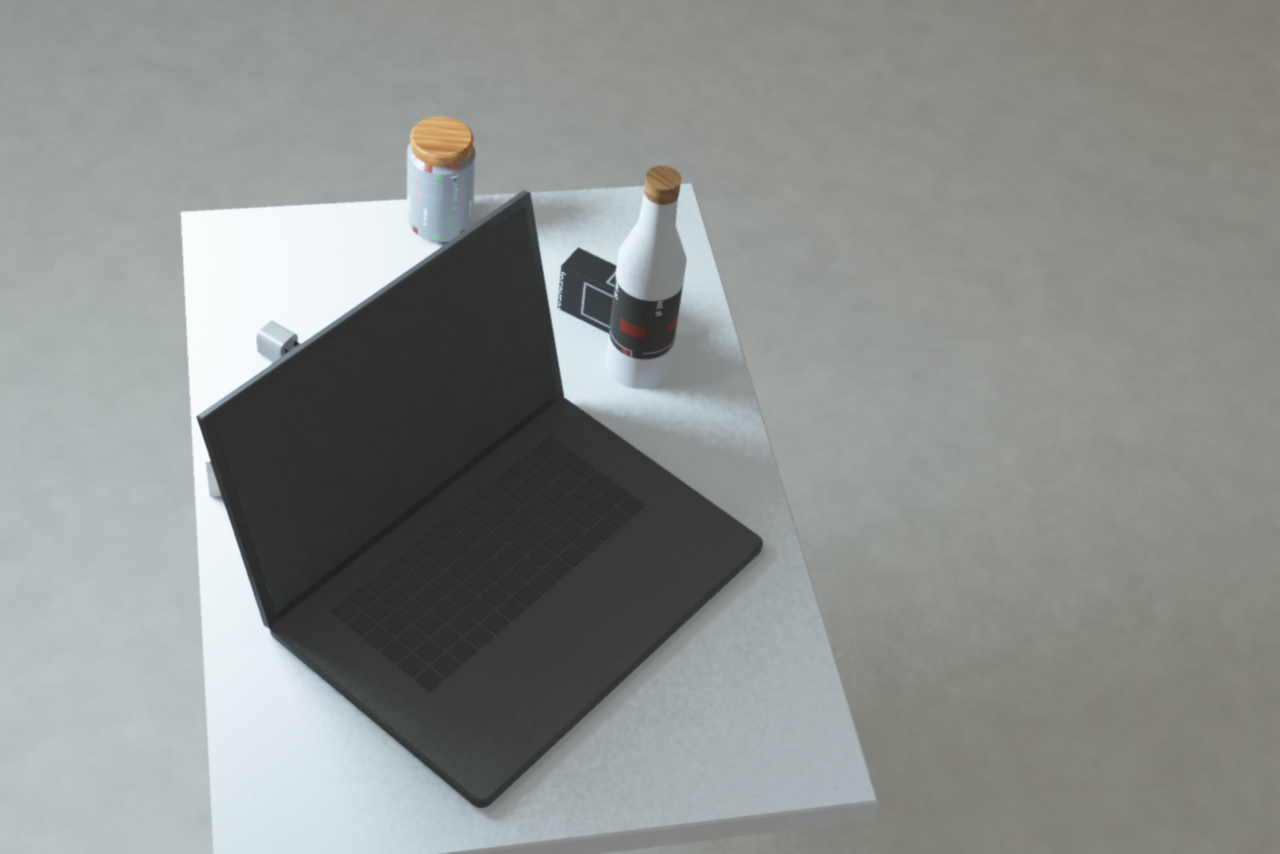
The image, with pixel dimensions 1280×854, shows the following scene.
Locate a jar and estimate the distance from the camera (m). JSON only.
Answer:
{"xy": [440, 179], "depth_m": 1.790}

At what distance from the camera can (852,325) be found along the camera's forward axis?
3135 mm

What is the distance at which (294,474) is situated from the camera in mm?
1494

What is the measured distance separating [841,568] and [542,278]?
1.265 meters

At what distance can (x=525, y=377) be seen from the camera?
1.674 m

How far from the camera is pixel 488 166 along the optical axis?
330.5 cm

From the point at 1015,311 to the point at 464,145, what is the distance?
63.55 inches

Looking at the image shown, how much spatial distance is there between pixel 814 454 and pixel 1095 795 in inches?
26.46

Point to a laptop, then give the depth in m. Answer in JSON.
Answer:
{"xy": [459, 515], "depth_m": 1.626}

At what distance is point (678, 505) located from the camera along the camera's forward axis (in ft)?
5.435

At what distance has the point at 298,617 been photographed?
154.4 centimetres

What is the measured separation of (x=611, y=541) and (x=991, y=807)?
1139 mm

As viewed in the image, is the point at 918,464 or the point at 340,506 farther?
the point at 918,464

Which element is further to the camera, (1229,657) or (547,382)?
(1229,657)

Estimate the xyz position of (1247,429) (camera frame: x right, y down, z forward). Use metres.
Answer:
(0.969, 0.004, 3.065)

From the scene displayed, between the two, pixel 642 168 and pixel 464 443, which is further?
pixel 642 168

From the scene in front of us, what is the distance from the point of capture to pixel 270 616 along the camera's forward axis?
60.28 inches

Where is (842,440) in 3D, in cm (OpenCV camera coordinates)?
(31.3, 2.1, 296.9)

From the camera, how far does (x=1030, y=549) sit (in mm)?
2862
